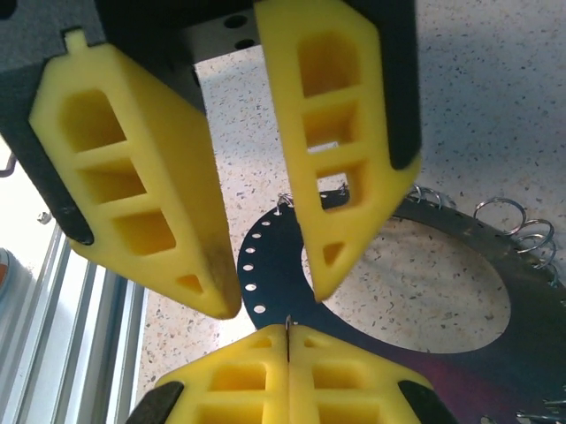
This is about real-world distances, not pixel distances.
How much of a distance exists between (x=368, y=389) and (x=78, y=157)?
0.225ft

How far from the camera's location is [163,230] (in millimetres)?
78

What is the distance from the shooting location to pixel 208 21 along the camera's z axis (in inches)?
3.55

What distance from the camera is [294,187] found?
0.225ft

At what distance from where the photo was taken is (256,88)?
304 millimetres

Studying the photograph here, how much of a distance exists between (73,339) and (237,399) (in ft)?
0.734

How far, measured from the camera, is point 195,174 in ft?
0.285

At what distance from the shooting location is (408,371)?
0.217 ft

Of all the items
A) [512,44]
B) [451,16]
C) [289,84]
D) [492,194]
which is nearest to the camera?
[289,84]

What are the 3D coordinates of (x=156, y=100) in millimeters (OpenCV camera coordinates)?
(-27, -24, 73)

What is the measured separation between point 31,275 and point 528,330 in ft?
1.084

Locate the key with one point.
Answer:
(289,324)

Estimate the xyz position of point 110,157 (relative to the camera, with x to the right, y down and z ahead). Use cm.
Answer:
(-3.3, -1.1, 6.5)

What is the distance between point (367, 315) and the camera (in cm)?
18.1

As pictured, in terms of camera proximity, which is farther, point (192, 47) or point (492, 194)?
point (492, 194)

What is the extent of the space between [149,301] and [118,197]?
0.174m

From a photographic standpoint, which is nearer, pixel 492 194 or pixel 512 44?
pixel 492 194

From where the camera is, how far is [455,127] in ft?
0.730
